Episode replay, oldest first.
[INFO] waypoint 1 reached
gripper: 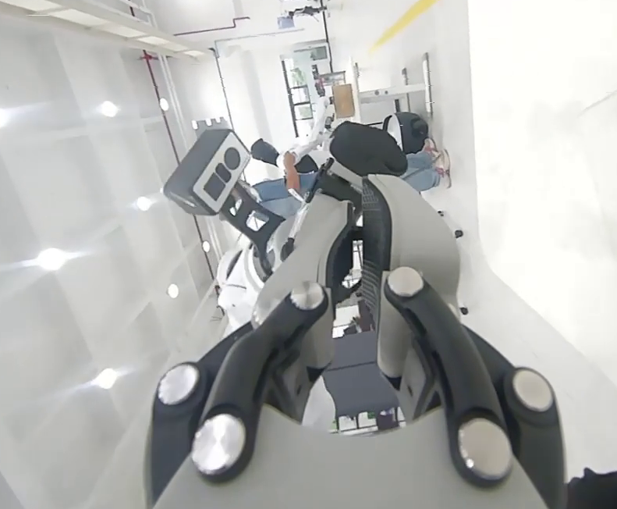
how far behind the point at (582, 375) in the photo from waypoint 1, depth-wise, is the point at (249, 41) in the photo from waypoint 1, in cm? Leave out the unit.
471
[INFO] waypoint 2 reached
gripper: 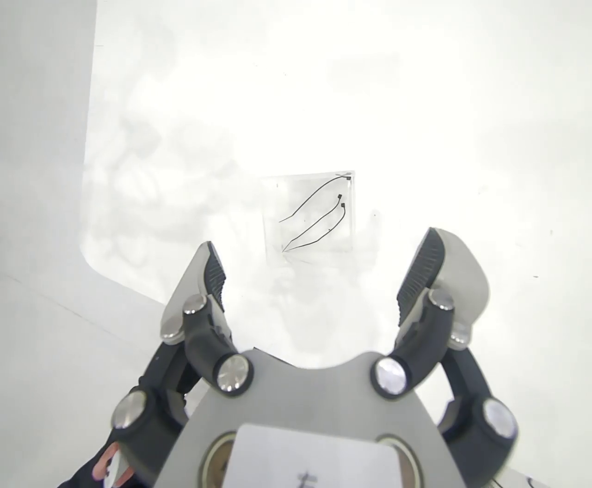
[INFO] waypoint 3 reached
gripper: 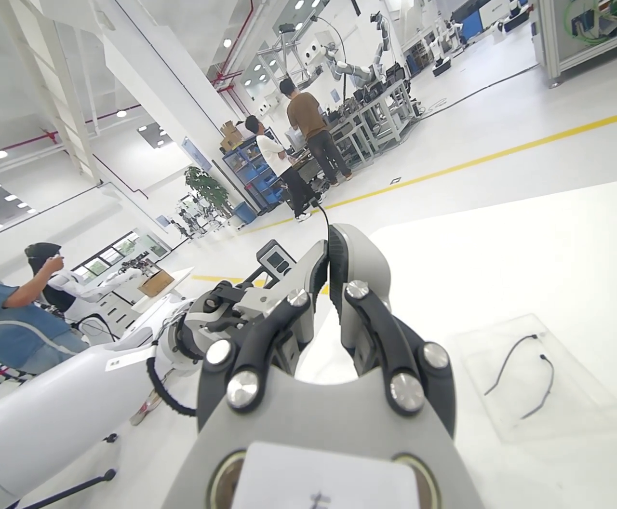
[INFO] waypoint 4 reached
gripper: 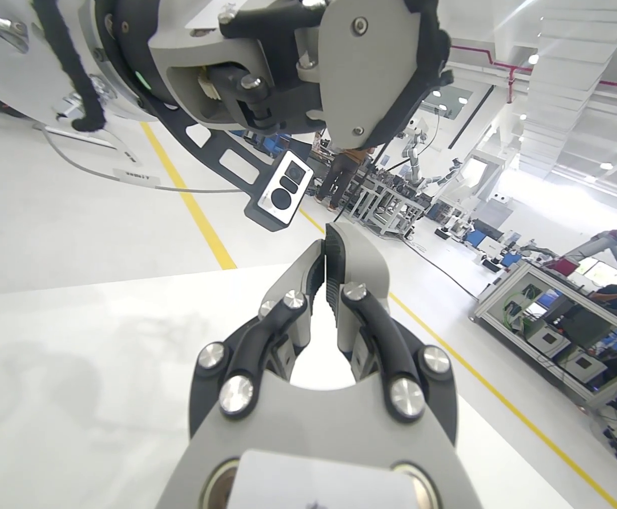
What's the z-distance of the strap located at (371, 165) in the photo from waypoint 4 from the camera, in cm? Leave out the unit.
360
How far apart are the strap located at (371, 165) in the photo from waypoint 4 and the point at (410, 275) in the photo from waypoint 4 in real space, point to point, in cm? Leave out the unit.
193
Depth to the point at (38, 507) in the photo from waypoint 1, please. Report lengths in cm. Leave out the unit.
422
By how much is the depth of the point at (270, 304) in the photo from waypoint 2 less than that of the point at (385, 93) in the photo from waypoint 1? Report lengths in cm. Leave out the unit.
224
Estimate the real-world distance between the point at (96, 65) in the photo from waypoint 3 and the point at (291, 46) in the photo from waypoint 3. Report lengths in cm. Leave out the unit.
375
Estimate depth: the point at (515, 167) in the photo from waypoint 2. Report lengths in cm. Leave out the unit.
20
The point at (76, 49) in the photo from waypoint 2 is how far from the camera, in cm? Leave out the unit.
25
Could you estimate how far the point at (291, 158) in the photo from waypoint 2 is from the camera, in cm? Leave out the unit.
23
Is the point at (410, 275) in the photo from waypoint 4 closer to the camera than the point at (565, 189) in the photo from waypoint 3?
nope
